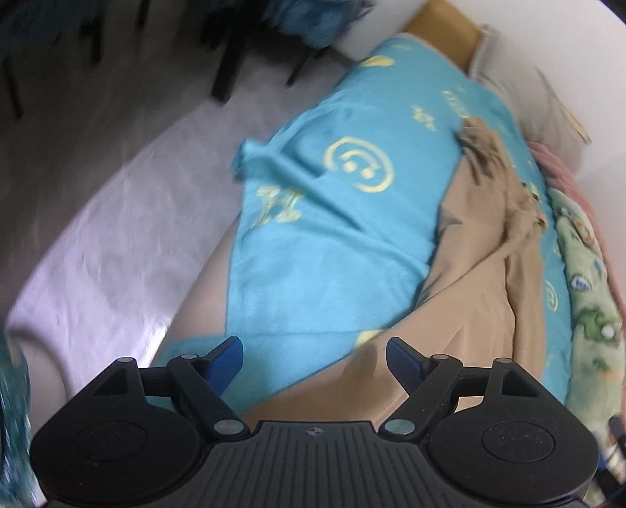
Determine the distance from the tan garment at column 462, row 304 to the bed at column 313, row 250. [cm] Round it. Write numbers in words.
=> fifteen centimetres
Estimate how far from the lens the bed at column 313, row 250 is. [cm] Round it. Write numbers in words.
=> twenty-two centimetres
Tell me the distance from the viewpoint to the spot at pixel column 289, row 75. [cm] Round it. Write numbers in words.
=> ninety centimetres
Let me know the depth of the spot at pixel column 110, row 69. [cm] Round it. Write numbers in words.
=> fifty-seven centimetres
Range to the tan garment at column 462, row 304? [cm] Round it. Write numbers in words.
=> twenty-four centimetres
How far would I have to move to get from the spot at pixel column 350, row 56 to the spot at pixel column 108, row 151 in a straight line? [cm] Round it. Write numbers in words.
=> one hundred five centimetres
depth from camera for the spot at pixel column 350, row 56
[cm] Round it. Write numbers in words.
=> one hundred two centimetres
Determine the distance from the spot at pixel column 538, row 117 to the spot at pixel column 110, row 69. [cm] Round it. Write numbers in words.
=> one hundred forty-seven centimetres
